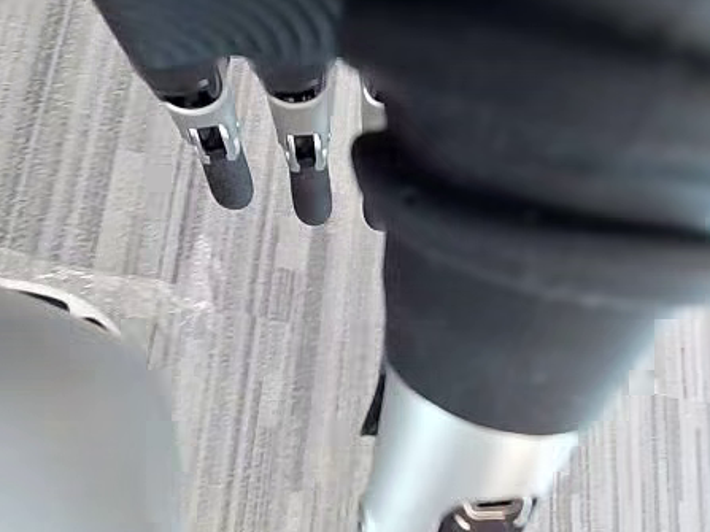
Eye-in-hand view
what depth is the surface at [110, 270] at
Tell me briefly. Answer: 21.7 inches, roughly.
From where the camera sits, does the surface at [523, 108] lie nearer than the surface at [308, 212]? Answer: yep
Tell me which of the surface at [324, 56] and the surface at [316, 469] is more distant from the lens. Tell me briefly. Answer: The surface at [316, 469].
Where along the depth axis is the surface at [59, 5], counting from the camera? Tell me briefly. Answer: Approximately 22.7 inches.
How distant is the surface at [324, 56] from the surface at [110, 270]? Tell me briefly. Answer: 21.9 inches
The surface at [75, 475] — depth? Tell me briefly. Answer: It's about 5.3 inches away.
